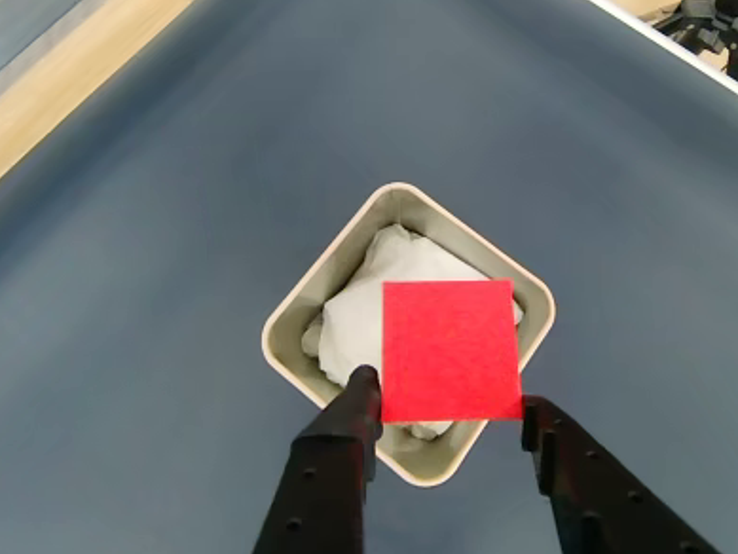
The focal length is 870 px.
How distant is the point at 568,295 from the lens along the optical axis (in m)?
0.31

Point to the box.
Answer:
[291, 315]

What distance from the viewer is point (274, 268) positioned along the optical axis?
1.013 feet

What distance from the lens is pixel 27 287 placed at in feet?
0.98

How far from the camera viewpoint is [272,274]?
1.011ft

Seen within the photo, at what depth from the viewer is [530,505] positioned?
287mm

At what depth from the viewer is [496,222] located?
0.32 m

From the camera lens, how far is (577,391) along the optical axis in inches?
11.70

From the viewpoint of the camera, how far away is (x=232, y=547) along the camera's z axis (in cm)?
28.1

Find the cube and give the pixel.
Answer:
(448, 351)
